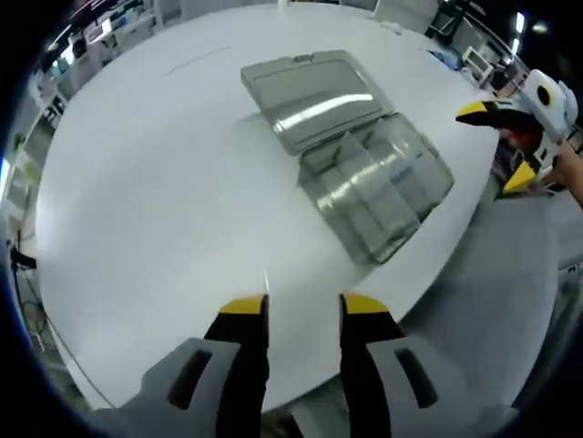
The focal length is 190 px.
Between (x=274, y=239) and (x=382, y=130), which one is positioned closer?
(x=274, y=239)

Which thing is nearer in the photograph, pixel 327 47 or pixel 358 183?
pixel 358 183

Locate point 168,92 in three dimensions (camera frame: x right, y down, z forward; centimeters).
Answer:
(-23.8, -21.9, 24.2)

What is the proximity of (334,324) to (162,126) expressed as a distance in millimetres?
343

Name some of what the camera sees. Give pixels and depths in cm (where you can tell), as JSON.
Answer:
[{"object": "clear plastic compartment box", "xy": [378, 187]}, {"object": "white table", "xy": [164, 182], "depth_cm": 19.0}]

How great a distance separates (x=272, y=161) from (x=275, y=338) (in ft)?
0.615

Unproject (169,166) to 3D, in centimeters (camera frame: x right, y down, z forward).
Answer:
(-16.1, -5.8, 19.7)

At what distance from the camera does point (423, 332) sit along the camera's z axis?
16.1 cm

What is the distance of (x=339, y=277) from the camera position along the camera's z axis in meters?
0.181

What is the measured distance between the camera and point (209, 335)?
0.207 feet

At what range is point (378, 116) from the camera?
20.5 cm

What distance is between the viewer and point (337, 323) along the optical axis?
6.52 inches

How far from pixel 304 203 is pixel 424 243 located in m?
0.159

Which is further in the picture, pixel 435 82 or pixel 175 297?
pixel 435 82

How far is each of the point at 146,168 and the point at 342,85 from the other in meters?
0.277

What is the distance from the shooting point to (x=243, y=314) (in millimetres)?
80

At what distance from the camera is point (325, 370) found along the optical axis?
0.483 ft

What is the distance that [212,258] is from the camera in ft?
0.567
